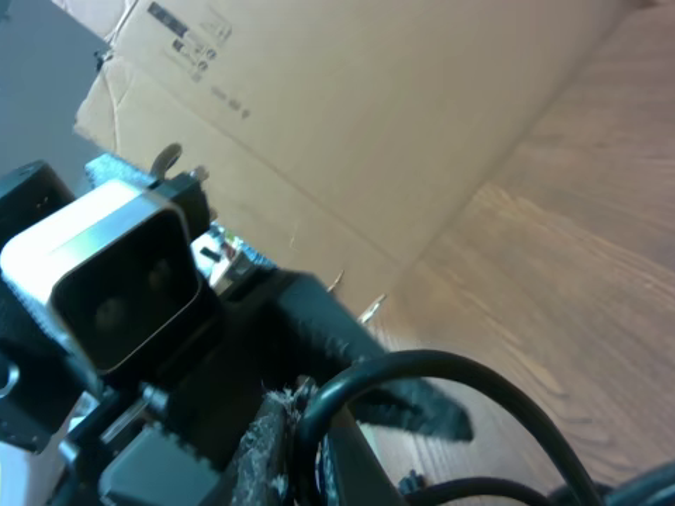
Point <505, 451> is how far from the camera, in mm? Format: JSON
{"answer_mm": 510}
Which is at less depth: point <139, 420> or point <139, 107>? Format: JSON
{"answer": "point <139, 420>"}
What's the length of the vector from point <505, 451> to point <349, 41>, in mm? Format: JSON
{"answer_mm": 678}
